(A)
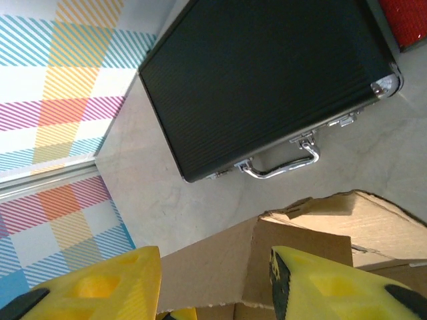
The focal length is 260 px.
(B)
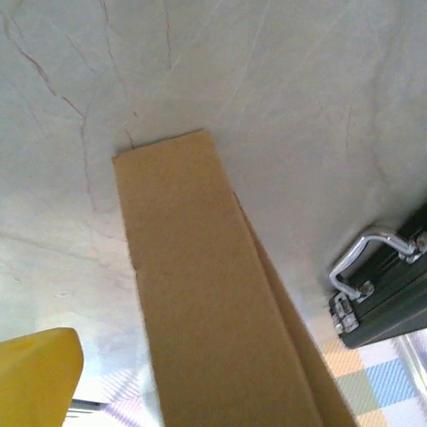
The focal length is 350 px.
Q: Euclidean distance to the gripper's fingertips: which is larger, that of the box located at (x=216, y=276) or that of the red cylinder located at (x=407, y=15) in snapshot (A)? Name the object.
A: red cylinder
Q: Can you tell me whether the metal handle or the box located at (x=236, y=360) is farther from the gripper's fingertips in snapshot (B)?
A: metal handle
